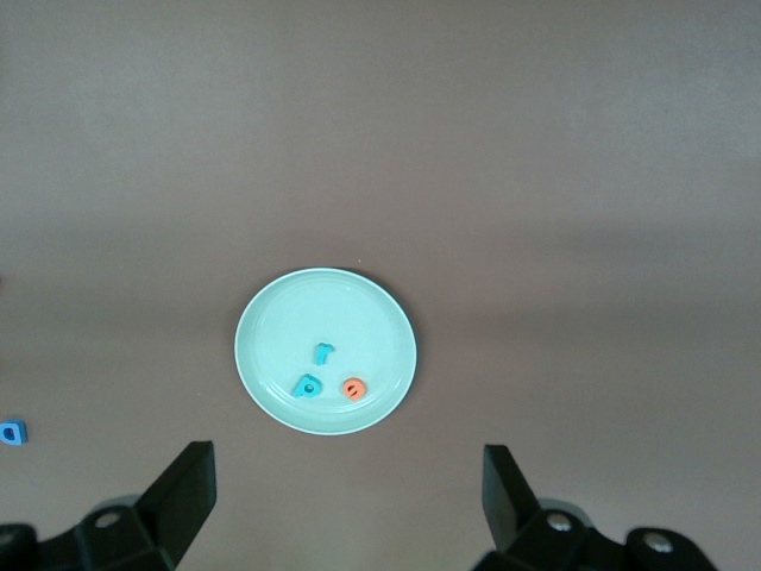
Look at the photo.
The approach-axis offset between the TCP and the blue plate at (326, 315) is 34.2 centimeters.
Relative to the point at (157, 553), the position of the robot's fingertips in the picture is higher.
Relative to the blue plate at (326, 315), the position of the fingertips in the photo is lower.
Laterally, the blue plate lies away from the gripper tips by 4.9 centimeters left.
